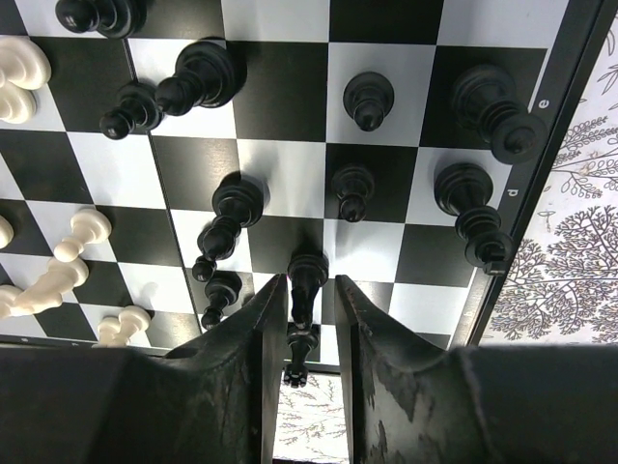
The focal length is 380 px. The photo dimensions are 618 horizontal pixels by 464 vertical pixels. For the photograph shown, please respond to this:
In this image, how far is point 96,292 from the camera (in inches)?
7.51

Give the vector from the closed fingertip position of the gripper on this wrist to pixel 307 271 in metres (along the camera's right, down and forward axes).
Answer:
(0.000, -0.005, 0.008)

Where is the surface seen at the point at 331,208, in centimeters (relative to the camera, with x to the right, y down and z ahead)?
(0.7, -1.1, 14.7)

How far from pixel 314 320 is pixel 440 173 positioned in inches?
3.71

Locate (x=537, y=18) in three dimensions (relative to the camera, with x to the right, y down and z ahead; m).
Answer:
(0.062, -0.060, 0.104)

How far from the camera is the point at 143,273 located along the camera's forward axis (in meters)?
0.178

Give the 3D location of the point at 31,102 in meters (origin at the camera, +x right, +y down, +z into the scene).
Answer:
(-0.098, -0.046, 0.130)

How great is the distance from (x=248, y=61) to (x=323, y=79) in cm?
2.4

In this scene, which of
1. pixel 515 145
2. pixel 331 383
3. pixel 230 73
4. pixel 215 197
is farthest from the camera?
pixel 331 383

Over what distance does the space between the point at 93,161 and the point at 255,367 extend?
11.3cm

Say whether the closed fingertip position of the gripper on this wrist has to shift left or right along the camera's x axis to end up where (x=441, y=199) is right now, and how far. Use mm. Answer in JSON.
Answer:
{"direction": "right", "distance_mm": 47}

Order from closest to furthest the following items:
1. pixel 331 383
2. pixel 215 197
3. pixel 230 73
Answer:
pixel 230 73 → pixel 215 197 → pixel 331 383

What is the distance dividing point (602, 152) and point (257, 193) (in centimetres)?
13.0

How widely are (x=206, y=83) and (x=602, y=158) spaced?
145mm

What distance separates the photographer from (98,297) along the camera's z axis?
0.193m

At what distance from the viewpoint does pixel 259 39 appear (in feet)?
0.373

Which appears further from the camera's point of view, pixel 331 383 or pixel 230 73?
pixel 331 383

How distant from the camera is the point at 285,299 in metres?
0.142

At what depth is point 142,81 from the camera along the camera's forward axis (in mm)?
125

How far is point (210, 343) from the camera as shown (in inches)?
3.20

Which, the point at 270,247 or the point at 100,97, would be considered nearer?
the point at 100,97

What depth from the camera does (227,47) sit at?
0.381 feet

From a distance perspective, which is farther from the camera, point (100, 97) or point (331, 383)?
point (331, 383)

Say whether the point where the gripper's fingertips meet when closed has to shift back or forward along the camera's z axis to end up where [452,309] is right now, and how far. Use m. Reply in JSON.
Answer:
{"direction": "forward", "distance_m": 0.024}

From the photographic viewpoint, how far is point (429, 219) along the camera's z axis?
0.145 m

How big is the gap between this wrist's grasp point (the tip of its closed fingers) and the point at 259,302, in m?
0.040

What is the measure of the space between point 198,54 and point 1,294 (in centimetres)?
17.0
